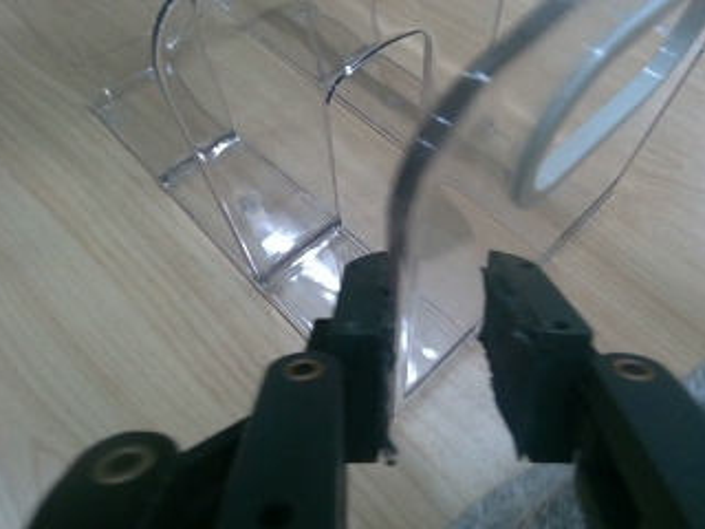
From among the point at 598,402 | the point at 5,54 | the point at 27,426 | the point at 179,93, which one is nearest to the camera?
the point at 598,402

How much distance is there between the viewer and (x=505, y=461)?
0.167 meters

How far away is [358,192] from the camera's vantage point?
23.2 centimetres

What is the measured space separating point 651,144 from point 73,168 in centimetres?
29.6

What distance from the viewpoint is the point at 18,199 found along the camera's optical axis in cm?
24.6

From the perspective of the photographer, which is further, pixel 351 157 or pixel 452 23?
pixel 452 23

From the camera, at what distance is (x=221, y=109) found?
268mm

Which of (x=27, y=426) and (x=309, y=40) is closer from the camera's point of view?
(x=27, y=426)

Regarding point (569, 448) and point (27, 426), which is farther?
point (27, 426)

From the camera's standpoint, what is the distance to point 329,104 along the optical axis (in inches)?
10.38

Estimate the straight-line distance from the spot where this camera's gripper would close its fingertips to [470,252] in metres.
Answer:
0.107

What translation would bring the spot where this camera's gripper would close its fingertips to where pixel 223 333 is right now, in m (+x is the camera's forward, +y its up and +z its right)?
(0.091, -0.022, -0.071)

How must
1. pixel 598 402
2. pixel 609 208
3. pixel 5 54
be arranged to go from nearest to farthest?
1. pixel 598 402
2. pixel 609 208
3. pixel 5 54

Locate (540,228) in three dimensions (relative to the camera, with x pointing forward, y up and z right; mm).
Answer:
(215, 17, 87)

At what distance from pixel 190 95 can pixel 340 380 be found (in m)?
0.250

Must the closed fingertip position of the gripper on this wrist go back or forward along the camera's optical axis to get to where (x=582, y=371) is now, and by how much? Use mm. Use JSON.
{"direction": "back", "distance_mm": 40}

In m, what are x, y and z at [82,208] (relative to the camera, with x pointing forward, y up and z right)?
(0.241, 0.027, -0.128)

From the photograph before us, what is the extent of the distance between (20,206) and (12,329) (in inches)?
2.63

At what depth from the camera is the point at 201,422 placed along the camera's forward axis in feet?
0.606

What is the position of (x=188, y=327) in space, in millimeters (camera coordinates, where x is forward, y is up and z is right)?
(205, -26, -67)

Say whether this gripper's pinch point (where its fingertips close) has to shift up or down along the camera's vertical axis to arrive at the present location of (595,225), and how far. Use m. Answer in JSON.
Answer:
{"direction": "up", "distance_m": 0.024}

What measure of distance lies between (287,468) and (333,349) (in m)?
0.025

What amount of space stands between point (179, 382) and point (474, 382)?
11.5 cm

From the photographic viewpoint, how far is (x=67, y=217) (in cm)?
23.9

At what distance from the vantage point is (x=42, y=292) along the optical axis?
8.63 inches

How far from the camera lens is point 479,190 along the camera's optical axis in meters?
0.225

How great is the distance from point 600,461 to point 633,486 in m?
0.011
